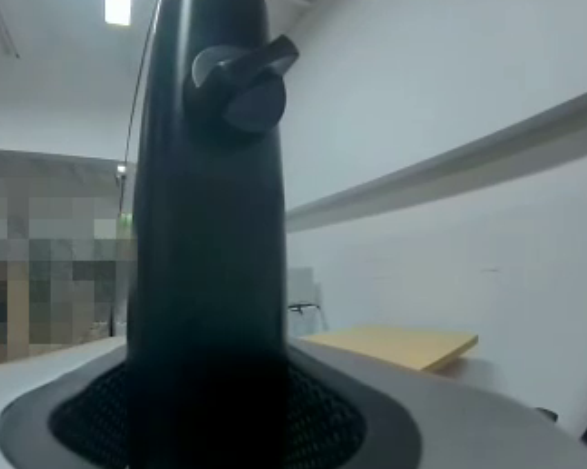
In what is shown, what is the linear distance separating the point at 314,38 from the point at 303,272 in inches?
72.05

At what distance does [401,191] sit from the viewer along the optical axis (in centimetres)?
153.2

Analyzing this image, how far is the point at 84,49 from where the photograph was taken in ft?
6.63

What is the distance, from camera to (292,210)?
2.33 metres

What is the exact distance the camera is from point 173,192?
0.07 meters

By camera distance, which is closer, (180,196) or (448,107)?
(180,196)

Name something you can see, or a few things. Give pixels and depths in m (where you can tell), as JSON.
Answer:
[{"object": "stand post", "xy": [205, 158], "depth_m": 0.077}, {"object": "wall", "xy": [533, 13]}]

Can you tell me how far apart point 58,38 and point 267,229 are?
357.7 centimetres

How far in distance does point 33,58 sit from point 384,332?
4.29m

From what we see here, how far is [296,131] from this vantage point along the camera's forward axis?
2250mm

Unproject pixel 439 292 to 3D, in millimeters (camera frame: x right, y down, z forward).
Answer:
(716, 285, 1345)

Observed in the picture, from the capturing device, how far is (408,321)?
1.48 meters

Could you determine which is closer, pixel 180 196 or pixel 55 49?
pixel 180 196

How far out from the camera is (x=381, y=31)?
142.7 centimetres

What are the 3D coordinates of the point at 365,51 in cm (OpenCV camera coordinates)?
(51.1, -112.1, 155.7)

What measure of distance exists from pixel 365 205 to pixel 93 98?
3.06m

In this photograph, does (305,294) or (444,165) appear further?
(305,294)

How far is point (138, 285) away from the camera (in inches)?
2.69
